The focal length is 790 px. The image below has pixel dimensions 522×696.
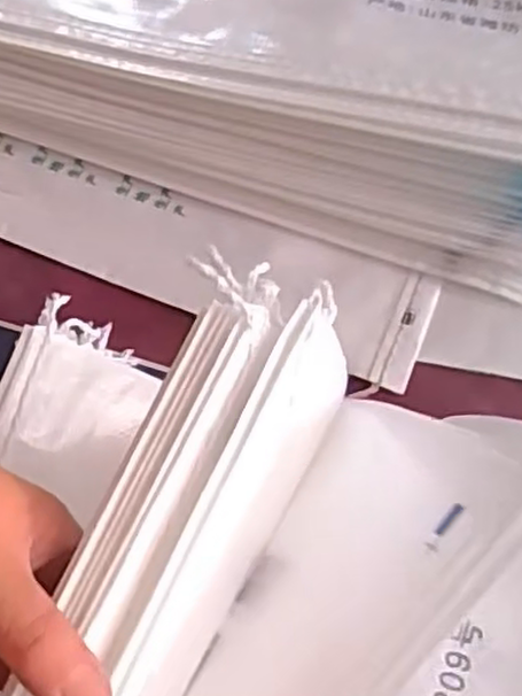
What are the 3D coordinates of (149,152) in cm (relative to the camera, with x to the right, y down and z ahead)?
(-8.3, -14.5, 57.4)

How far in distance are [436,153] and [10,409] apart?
31.3cm

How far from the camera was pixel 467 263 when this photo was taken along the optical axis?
55.1 cm

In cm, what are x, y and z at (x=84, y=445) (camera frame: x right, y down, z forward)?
(-10.0, 5.4, 44.0)

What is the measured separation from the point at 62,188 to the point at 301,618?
37.8 centimetres

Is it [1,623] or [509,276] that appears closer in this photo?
[1,623]

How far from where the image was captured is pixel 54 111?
575mm

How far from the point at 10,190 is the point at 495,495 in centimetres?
41.8

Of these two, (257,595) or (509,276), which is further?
(509,276)

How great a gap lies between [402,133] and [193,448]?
308 mm

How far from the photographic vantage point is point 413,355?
537 mm

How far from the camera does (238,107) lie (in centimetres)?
54.0

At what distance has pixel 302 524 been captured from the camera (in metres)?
0.38

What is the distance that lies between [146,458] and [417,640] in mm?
114

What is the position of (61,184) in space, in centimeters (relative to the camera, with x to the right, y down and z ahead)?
(-15.3, -12.6, 58.7)

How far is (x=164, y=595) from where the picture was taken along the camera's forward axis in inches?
11.41

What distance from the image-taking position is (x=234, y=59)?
1.804ft

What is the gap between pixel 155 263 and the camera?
0.55 meters

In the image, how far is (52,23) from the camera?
54.6cm

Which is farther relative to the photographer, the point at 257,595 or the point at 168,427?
the point at 257,595

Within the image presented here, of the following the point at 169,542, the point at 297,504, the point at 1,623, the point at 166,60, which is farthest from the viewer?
the point at 166,60

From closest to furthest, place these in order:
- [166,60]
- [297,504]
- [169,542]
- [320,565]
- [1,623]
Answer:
[1,623]
[169,542]
[320,565]
[297,504]
[166,60]

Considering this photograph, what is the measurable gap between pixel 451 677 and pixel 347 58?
391mm
